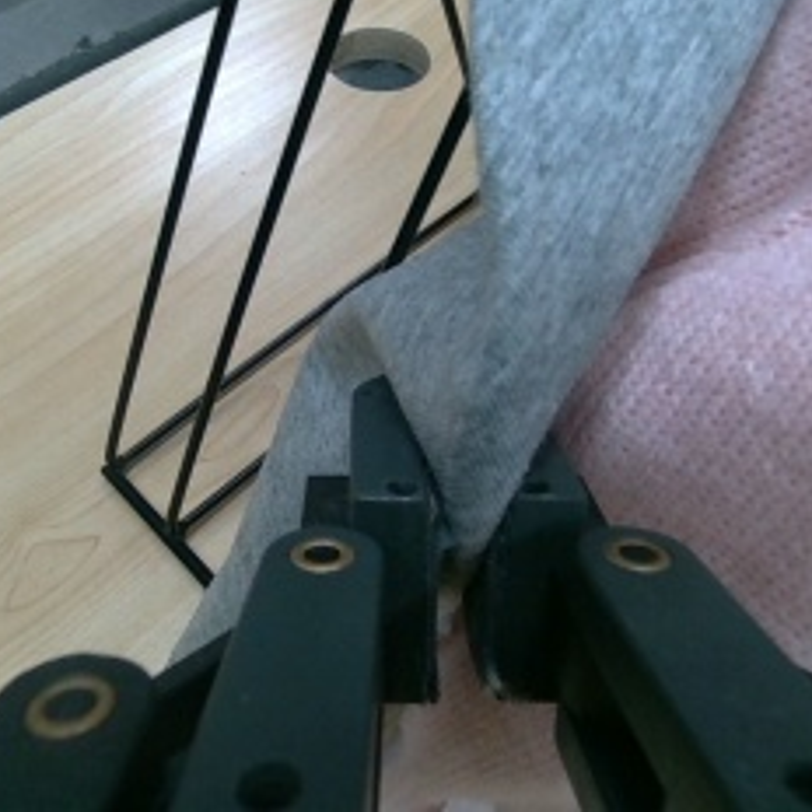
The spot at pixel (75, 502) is 0 mm above the table.
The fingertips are 117 mm off the table.
